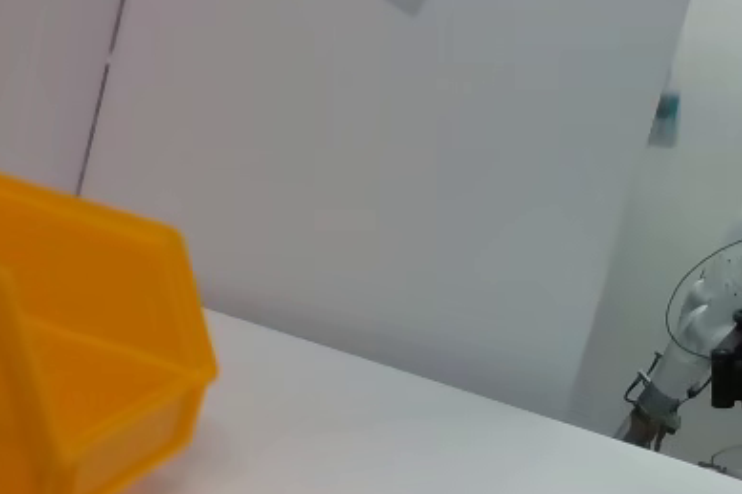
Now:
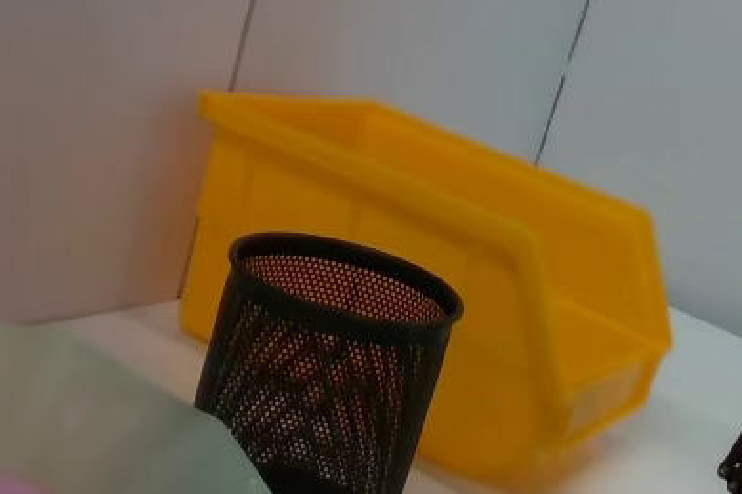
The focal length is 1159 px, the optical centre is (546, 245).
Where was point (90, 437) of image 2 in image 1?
out of view
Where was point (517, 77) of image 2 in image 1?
[41, 80]
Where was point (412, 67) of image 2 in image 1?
out of view
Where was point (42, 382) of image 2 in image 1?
out of view
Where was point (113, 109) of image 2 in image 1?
out of view
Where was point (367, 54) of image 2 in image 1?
out of view
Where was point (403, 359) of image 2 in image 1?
out of view
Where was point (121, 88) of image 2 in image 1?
out of view
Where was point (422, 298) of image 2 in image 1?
out of view
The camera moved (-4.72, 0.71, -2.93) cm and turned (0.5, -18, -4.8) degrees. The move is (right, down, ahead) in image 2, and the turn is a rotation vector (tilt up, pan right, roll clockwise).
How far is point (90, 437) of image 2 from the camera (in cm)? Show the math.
Match in image 1: out of view, so can't triangulate
Estimated depth ≈ 38.1 cm
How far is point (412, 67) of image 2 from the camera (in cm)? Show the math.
Match in image 1: out of view, so can't triangulate
Estimated depth ≈ 73.4 cm
